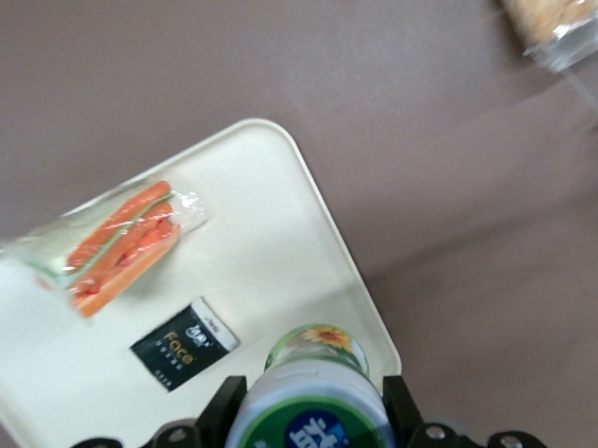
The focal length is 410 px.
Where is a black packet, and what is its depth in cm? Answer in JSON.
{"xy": [183, 343], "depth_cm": 34.4}
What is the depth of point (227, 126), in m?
0.33
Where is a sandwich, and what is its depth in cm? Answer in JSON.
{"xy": [111, 247], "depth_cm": 28.3}
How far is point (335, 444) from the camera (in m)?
0.12
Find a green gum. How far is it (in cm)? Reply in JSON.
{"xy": [309, 424], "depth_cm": 12.2}
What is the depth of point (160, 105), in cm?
32.7
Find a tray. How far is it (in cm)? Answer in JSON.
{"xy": [253, 228], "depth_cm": 34.7}
